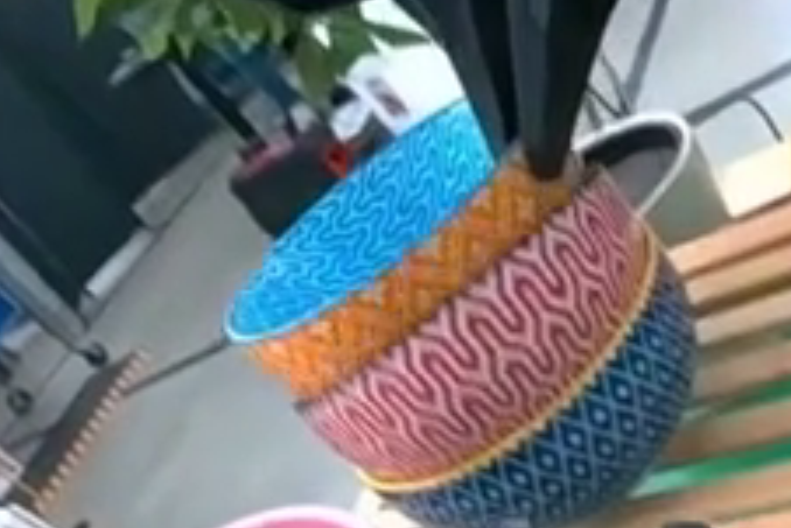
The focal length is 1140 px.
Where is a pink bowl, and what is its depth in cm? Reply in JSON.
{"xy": [505, 347], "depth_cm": 29.9}
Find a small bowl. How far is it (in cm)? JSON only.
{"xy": [568, 470], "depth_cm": 31.8}
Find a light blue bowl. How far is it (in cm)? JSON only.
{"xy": [421, 180], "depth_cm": 38.0}
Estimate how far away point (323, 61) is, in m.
0.523
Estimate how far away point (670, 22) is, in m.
3.591
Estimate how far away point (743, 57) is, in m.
3.084
